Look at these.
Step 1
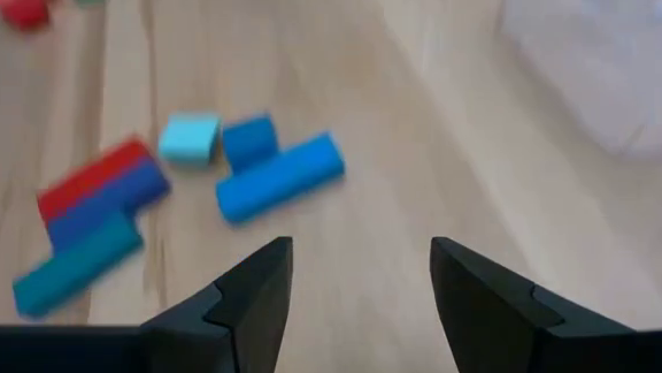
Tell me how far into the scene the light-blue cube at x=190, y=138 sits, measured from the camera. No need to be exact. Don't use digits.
nine inches
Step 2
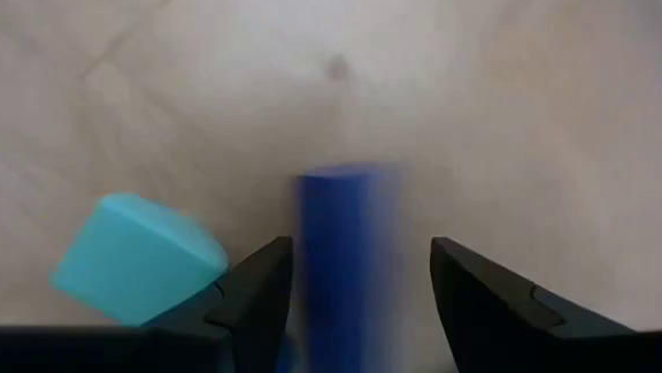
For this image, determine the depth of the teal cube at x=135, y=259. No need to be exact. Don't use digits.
four inches
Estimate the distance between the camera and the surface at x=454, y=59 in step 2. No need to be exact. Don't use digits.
five inches
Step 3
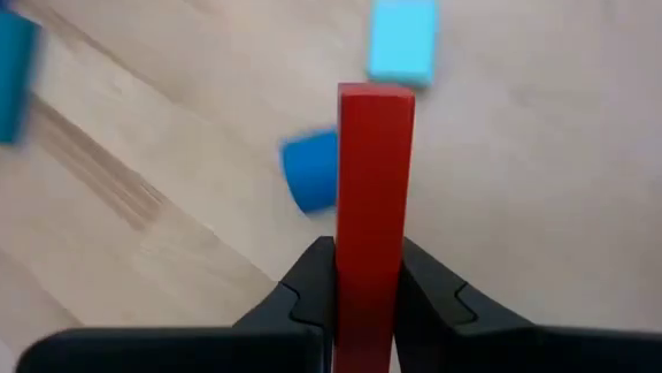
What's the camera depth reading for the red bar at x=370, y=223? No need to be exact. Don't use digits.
three inches
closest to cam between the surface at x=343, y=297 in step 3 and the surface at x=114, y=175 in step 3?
the surface at x=343, y=297 in step 3
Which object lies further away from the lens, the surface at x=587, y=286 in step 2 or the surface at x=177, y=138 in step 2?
the surface at x=587, y=286 in step 2
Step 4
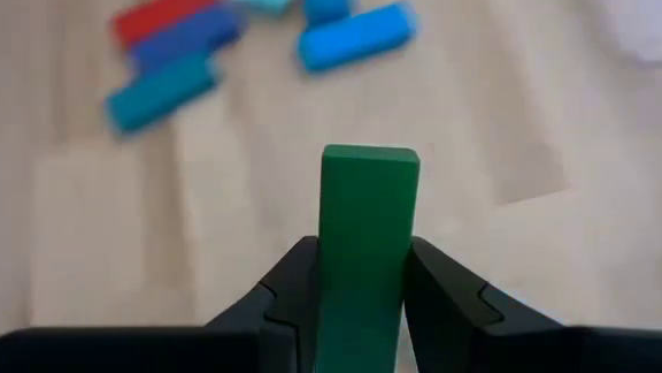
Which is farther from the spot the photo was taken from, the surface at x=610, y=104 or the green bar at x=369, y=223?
the surface at x=610, y=104
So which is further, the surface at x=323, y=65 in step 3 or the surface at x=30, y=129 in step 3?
the surface at x=30, y=129 in step 3
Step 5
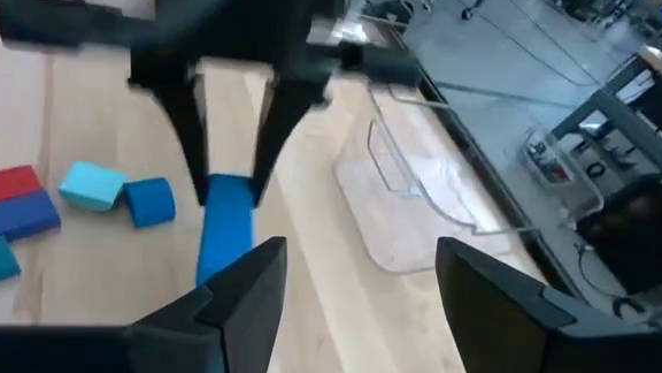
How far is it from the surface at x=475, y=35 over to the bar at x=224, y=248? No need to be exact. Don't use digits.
one hundred sixty-five inches
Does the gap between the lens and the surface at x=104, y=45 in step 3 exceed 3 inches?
yep
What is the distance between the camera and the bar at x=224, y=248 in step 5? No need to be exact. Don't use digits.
seven inches
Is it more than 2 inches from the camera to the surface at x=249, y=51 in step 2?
yep
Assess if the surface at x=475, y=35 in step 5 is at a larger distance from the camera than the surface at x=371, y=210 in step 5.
yep
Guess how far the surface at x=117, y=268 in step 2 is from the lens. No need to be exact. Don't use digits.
four inches
